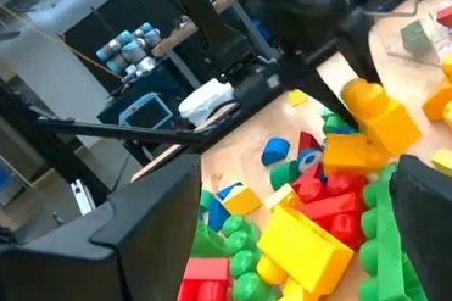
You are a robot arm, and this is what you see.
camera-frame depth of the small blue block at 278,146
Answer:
21.7 inches
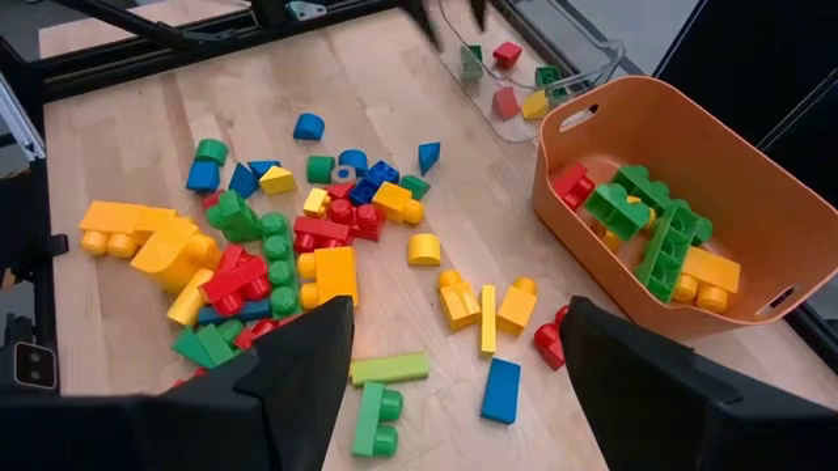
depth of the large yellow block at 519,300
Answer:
17.3 inches
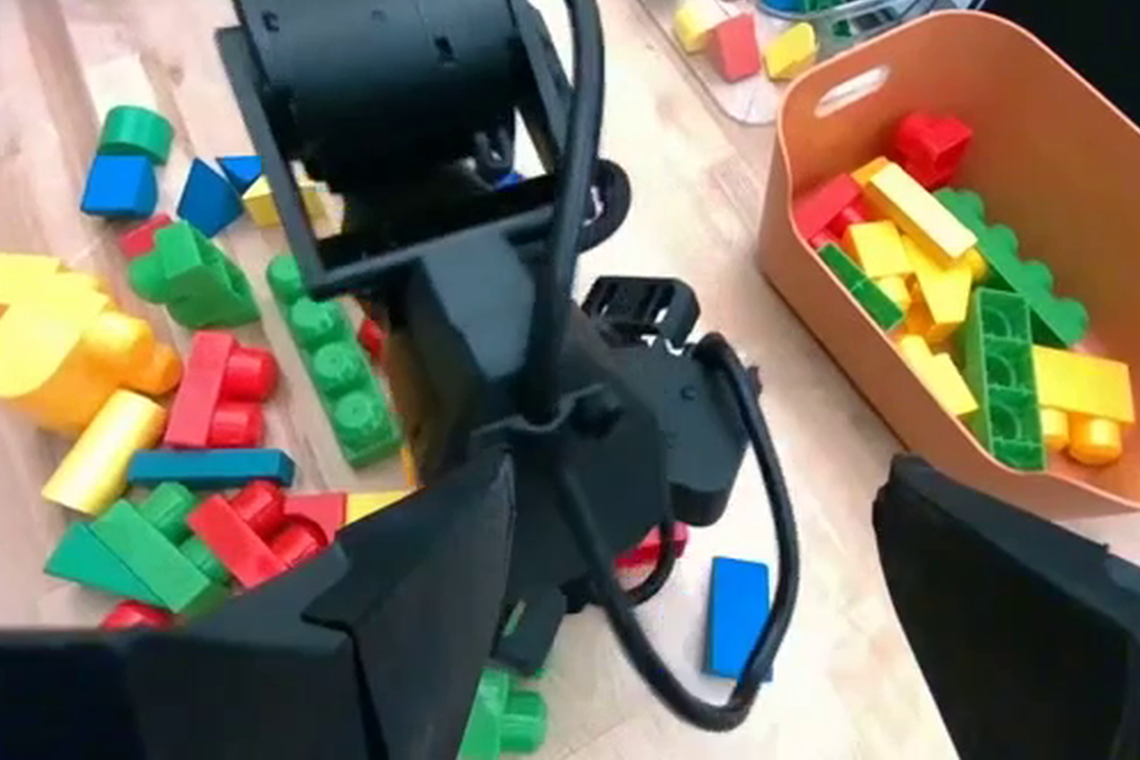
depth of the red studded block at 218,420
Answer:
14.8 inches
